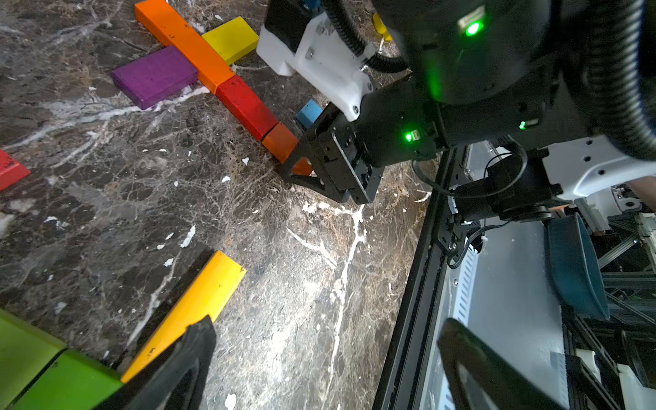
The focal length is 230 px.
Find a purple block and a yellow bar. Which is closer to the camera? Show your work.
Purple block: pixel (153, 77), depth: about 19.5 cm
Yellow bar: pixel (203, 301), depth: about 17.3 cm
Comparison: 17.3 < 19.5
Closer: yellow bar
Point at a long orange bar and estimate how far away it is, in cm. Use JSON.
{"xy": [158, 16], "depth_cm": 21.1}
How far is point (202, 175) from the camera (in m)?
0.210
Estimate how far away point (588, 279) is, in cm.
53.0
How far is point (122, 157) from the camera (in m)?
0.181
